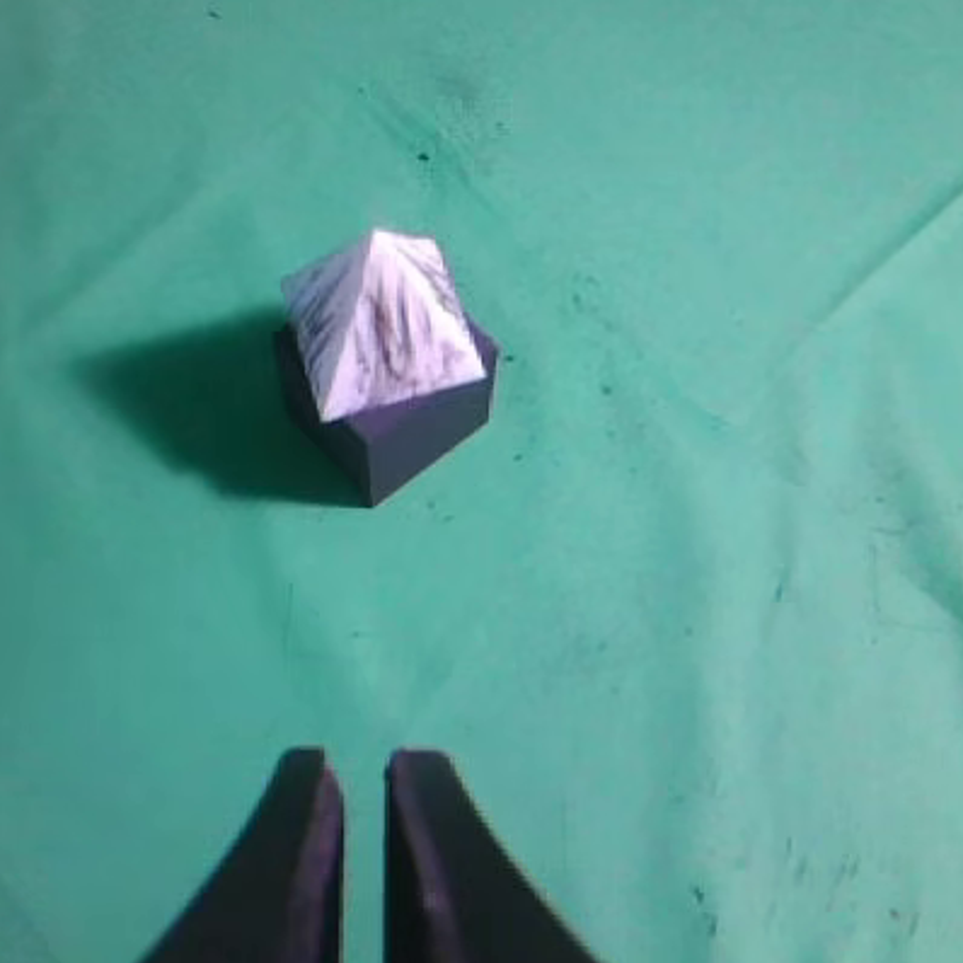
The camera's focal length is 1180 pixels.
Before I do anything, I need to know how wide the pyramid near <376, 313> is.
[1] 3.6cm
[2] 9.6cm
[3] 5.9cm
3
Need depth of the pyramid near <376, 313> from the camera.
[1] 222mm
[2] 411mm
2
